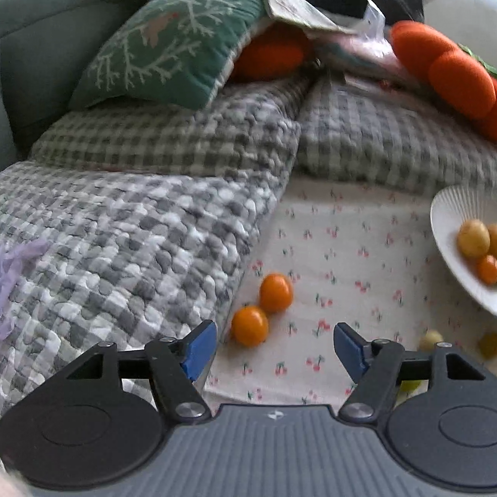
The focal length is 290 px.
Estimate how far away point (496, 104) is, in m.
0.326
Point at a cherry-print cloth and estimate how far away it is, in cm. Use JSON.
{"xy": [356, 249], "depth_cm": 31.9}
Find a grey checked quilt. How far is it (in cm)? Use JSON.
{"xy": [354, 137], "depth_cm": 35.2}
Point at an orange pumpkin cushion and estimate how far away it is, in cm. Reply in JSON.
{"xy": [278, 51], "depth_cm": 41.2}
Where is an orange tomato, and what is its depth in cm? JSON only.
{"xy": [276, 294], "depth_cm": 25.9}
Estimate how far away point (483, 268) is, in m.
0.276
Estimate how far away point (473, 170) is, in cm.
34.4
